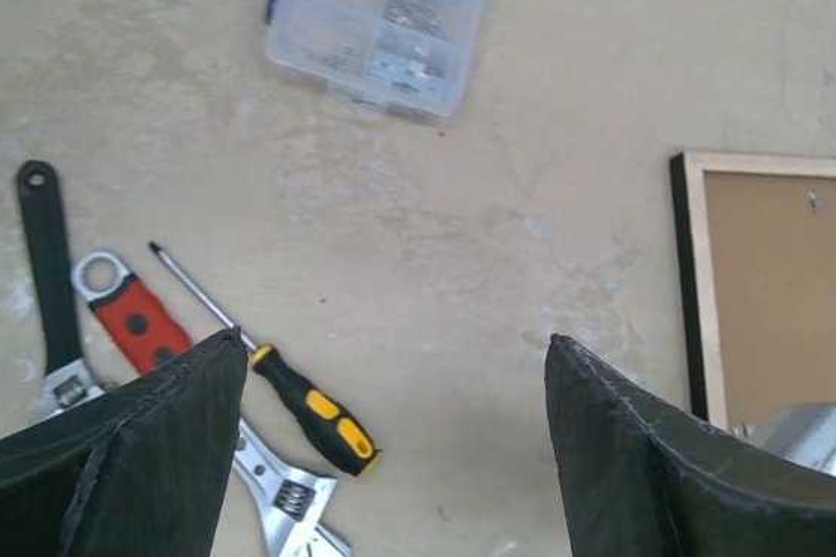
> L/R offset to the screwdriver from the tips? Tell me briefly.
Best guess: 5 centimeters left.
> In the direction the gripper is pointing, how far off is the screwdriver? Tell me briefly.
The screwdriver: 9 centimeters.
